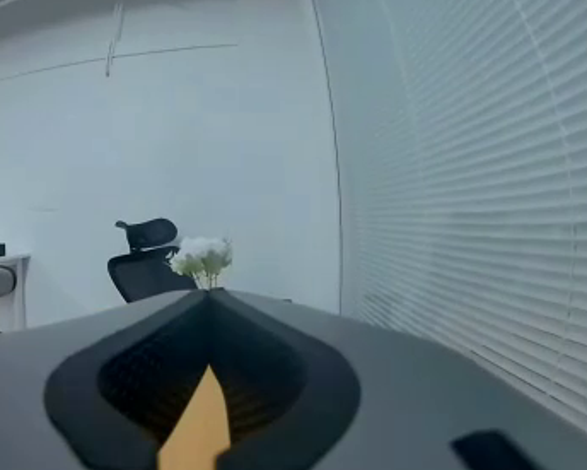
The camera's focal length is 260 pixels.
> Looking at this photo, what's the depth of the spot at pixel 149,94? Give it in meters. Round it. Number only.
1.3
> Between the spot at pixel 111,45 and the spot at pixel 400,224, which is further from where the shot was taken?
spot at pixel 111,45
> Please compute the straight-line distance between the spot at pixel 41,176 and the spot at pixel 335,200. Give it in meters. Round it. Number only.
1.9
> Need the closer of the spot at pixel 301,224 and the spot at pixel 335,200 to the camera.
spot at pixel 335,200
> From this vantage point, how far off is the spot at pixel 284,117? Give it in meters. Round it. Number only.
1.4
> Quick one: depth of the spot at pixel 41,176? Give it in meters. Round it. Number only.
1.2
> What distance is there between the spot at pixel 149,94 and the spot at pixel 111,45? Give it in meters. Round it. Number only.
0.6
